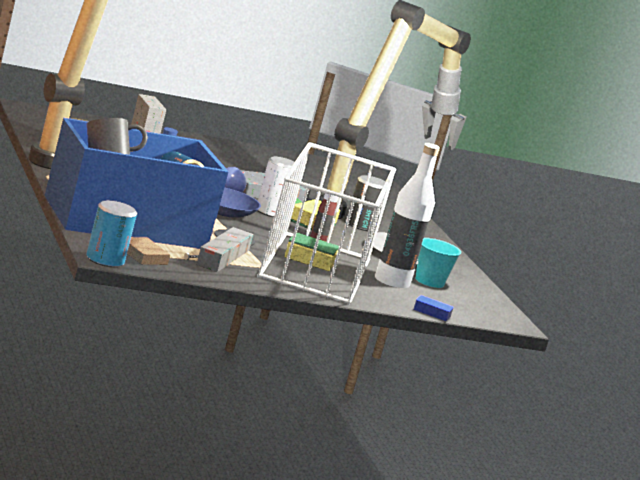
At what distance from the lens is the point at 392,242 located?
4.04 meters

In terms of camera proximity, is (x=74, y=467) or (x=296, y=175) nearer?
(x=296, y=175)

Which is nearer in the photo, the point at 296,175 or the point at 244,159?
the point at 296,175

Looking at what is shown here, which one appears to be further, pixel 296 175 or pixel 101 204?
pixel 296 175

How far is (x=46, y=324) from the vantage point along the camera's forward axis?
5.64 meters

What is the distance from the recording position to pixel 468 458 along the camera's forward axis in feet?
18.14

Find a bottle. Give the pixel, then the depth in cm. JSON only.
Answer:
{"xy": [328, 218], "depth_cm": 420.8}

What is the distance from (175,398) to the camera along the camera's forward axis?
537.3cm

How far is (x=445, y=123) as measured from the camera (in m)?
5.90

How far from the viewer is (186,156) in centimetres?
397.7

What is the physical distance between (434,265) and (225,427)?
134.9 cm

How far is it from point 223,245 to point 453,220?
162.65 inches

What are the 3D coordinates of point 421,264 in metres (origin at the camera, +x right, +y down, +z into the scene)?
(0.214, 0.052, 4.120)

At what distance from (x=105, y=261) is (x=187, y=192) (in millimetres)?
284

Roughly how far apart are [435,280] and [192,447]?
3.990 feet

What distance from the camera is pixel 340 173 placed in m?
4.40

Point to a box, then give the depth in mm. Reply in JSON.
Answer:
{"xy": [147, 252], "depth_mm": 3763}

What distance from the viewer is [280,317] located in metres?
6.25

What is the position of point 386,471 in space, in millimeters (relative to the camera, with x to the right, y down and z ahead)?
(180, 625, 5282)
